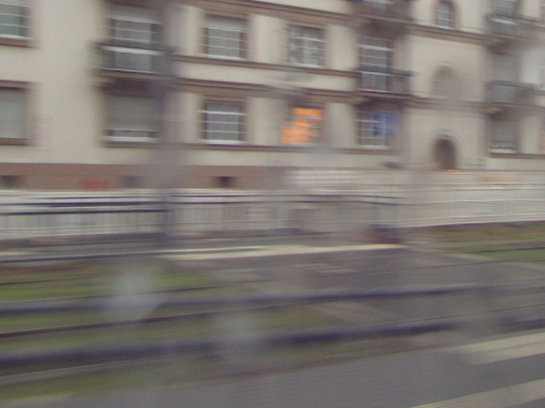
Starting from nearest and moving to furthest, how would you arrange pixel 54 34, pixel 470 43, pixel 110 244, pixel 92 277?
1. pixel 92 277
2. pixel 110 244
3. pixel 54 34
4. pixel 470 43

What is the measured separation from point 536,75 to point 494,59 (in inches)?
113

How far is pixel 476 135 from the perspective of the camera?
109 feet

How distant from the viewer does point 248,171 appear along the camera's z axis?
27.5 meters

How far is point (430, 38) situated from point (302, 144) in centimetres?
840

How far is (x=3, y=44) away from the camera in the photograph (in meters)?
23.0

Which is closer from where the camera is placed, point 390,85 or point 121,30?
point 390,85

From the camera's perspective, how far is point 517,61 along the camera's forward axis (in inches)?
1348

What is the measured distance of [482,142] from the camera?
110ft

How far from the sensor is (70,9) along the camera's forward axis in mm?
23918

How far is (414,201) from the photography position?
17287mm

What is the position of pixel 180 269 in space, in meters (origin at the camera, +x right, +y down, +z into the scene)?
(-1.33, 0.91, 10.27)

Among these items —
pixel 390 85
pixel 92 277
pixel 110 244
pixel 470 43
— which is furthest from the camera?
pixel 470 43

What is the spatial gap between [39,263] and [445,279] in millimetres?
10595

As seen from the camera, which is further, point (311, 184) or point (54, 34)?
point (54, 34)

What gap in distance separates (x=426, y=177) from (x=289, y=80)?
25.2 feet

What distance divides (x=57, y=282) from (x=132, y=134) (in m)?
16.8

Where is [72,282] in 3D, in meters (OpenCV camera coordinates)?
(-2.58, 0.97, 9.19)

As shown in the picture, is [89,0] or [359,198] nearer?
[359,198]

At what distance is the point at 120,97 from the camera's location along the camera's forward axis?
25.1 metres

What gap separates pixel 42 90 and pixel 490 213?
15077 millimetres

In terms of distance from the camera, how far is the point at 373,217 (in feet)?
54.5

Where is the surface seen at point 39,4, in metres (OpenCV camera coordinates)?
(-7.82, -6.49, 23.44)
